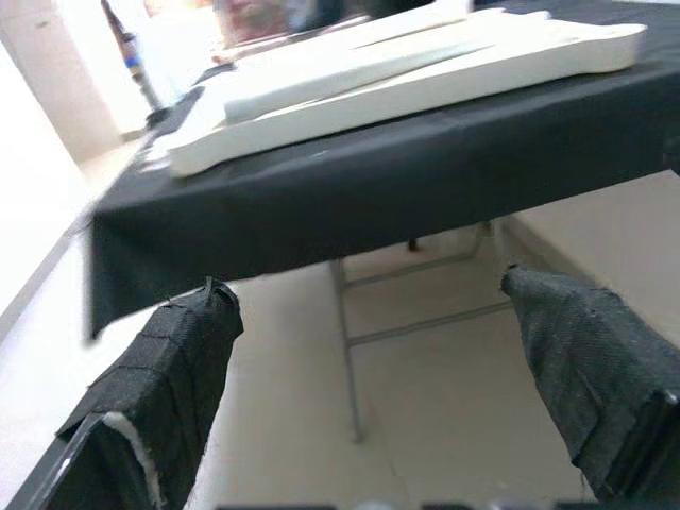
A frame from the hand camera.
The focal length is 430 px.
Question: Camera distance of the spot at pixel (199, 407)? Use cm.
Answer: Around 7.8 cm.

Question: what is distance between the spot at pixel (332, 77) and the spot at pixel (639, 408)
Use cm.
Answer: Around 45.3 cm.

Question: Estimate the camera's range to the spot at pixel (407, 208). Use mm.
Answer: Around 427 mm.

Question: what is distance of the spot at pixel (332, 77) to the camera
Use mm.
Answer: Around 459 mm.

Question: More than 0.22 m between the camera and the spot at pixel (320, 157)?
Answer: Yes.

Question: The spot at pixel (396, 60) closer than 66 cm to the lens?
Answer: Yes.

